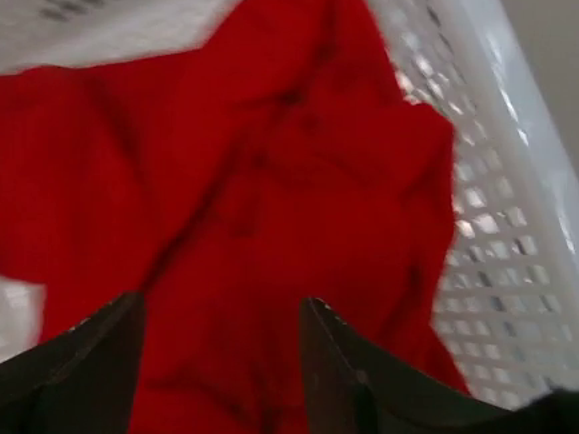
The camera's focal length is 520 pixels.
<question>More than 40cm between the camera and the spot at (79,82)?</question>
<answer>No.</answer>
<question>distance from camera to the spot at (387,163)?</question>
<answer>20.2cm.</answer>
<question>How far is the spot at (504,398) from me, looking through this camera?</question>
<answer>20.3cm.</answer>
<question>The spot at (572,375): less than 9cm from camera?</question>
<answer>No.</answer>
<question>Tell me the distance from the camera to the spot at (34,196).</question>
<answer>21.2cm.</answer>
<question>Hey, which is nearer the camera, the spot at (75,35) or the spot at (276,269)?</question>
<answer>The spot at (276,269).</answer>
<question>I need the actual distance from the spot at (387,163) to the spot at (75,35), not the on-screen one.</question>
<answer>15.6cm.</answer>
